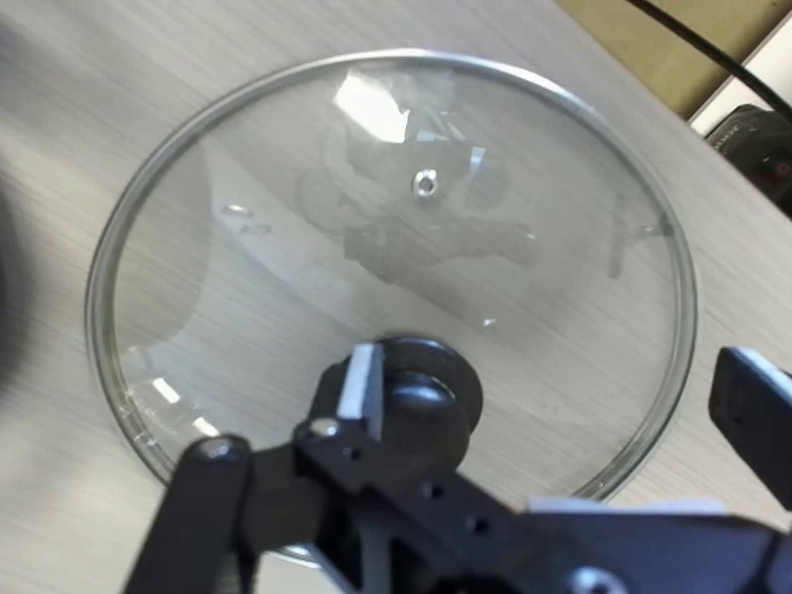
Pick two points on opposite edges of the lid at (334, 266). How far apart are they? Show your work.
Real size ≈ 22.8 cm
Opposite edges: (98, 249), (694, 294)
Size in the image = sqrt((694 - 98)^2 + (294 - 249)^2) = 598 px
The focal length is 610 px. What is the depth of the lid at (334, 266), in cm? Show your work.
Distance from the camera = focal length * real size / size in the image = 610 * 22.8 / 598 = 23.3 cm
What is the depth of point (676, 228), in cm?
22.6
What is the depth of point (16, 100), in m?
0.198
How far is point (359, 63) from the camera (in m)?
0.196
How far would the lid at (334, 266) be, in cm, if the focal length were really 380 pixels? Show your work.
Distance from the camera = focal length * real size / size in the image = 380 * 22.8 / 598 = 14.5 cm
